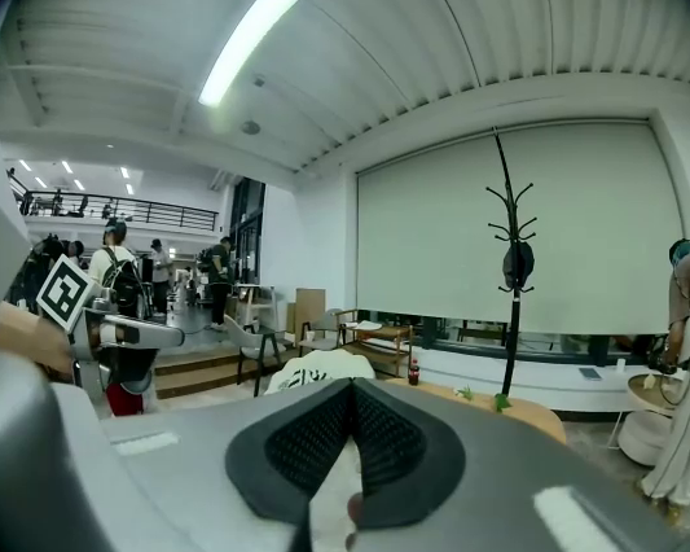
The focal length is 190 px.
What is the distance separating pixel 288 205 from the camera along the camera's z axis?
3197 millimetres

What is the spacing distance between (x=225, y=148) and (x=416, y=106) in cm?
230.9

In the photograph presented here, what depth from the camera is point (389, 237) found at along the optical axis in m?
2.122

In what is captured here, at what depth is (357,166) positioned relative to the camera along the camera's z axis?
7.679 feet

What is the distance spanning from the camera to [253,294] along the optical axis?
9.060 ft

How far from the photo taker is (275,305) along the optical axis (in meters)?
2.877

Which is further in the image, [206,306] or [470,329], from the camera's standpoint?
[206,306]

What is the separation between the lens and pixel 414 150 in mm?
1884

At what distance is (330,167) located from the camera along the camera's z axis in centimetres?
248.4

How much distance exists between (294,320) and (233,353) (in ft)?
3.300

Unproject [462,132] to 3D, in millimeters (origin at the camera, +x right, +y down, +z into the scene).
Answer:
(1140, -1421, 1495)

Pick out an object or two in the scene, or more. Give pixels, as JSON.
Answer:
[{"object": "coffee table", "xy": [526, 414]}]

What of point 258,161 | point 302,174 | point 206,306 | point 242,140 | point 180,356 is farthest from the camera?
point 206,306

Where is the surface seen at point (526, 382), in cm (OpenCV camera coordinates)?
(131.6, 78.2, 99.5)

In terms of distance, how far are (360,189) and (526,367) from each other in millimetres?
2589

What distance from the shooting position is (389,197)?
2.136 metres

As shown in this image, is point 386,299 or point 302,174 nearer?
point 386,299

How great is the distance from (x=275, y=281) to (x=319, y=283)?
118.1 cm
